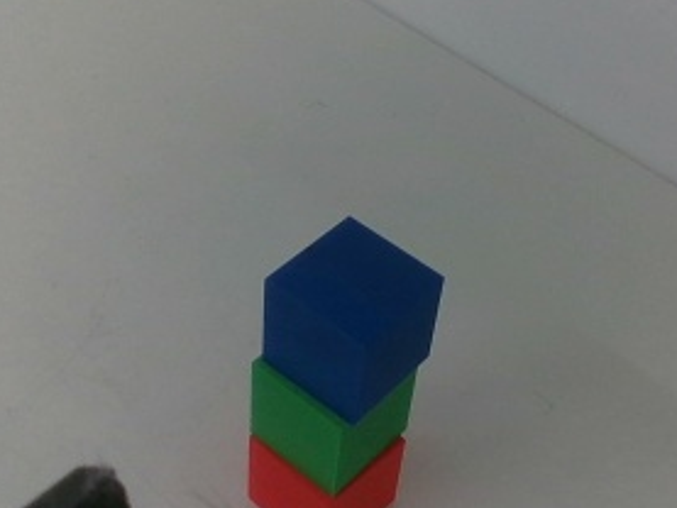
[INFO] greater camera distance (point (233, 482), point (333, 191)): point (333, 191)
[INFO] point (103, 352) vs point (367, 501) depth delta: 8.2 cm
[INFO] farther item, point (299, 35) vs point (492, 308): point (299, 35)
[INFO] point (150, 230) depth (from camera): 65.6 cm
